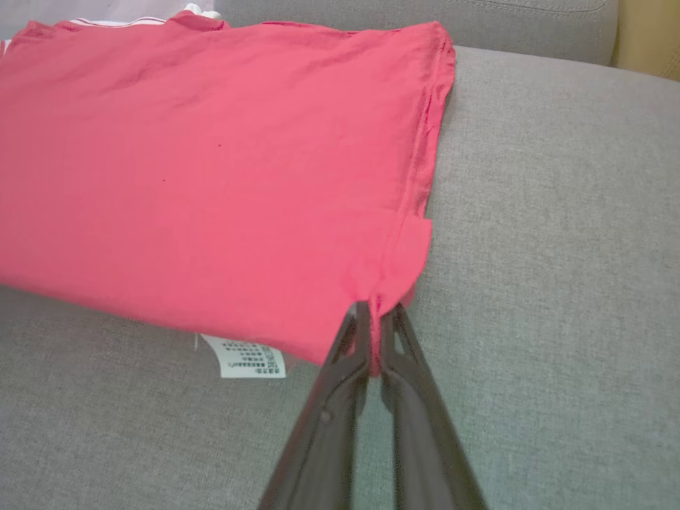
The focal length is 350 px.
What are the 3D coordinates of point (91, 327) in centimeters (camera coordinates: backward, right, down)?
(-19.8, -13.6, 4.0)

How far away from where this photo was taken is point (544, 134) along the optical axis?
9.56 inches

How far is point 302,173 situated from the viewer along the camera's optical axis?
219 mm

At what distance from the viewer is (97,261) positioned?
195 mm

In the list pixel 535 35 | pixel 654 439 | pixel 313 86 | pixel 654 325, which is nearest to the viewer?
pixel 654 439

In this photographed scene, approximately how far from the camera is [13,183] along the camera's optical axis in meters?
0.239

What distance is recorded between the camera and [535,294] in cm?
18.2

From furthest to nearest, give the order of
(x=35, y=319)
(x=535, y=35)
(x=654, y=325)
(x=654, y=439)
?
(x=535, y=35), (x=35, y=319), (x=654, y=325), (x=654, y=439)

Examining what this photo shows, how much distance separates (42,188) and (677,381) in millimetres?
382

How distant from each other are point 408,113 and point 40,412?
10.91 inches

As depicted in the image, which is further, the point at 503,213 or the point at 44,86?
the point at 44,86

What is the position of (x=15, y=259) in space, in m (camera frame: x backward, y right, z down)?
(-0.200, -0.177, 0.003)

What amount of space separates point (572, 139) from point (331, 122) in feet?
0.560

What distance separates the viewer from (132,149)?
0.244m

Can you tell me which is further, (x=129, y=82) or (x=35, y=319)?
(x=129, y=82)

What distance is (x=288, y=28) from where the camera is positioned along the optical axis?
0.324 m

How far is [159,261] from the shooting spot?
0.190 meters

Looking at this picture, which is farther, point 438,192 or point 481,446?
point 438,192

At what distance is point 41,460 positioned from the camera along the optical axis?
0.174m

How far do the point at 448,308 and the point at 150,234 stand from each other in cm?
16.8

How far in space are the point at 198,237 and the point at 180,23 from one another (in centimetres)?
26.6

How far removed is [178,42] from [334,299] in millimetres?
296

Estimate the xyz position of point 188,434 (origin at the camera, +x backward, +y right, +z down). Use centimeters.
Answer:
(-17.0, -7.4, 8.8)
